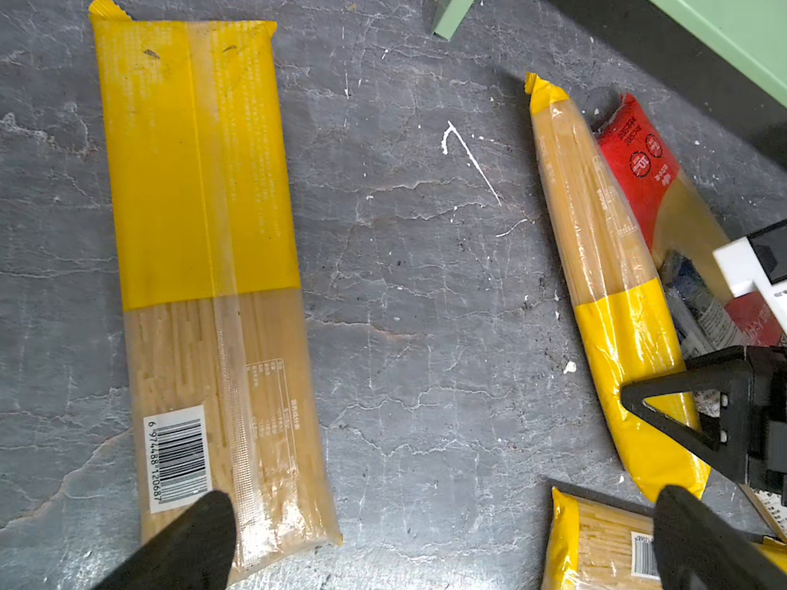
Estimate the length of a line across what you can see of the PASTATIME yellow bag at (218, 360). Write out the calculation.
True size ≈ 25.8 cm
Opposite edges: (175, 21), (246, 574)
Size in the image = √((246 − 175)² + (574 − 21)²) = 558 px
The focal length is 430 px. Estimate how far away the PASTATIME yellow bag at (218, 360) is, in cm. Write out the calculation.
Distance = focal length × true size ÷ size in the image = 430 × 25.8 ÷ 558 = 19.9 cm
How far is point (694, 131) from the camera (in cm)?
44.8
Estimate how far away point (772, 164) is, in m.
0.50
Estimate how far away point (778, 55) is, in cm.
29.0
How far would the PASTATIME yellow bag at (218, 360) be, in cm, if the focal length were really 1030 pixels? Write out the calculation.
Distance = focal length × true size ÷ size in the image = 1030 × 25.8 ÷ 558 = 47.6 cm
